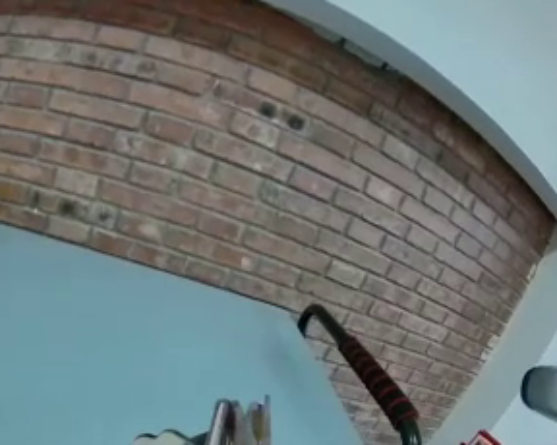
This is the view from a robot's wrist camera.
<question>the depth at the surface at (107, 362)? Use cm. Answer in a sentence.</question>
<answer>The depth of the surface at (107, 362) is 28.1 centimeters.</answer>
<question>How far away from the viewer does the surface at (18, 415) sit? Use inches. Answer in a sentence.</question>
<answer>The surface at (18, 415) lies at roughly 6.0 inches from the camera.</answer>
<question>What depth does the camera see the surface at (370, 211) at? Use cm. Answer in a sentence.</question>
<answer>Measured from the camera, the surface at (370, 211) is 78.8 centimeters away.</answer>
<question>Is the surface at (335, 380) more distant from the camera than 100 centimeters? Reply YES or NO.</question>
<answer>NO.</answer>
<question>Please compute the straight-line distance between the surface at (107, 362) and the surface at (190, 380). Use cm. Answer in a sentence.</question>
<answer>Measured point to point, the surface at (107, 362) and the surface at (190, 380) are 11.0 centimeters apart.</answer>
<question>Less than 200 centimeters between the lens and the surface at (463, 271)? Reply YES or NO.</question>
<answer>YES.</answer>
